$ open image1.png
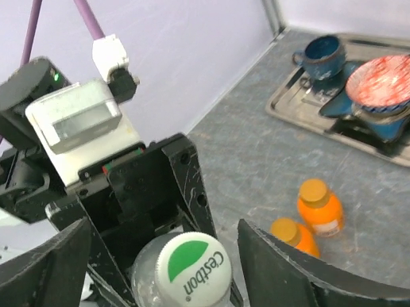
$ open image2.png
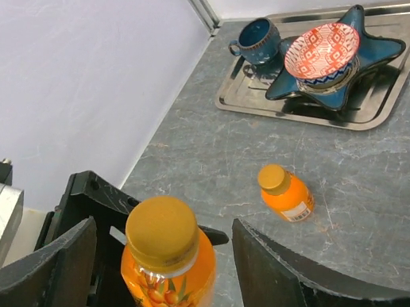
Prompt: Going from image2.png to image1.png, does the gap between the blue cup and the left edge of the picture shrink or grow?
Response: grow

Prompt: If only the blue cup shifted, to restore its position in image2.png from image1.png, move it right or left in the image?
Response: left

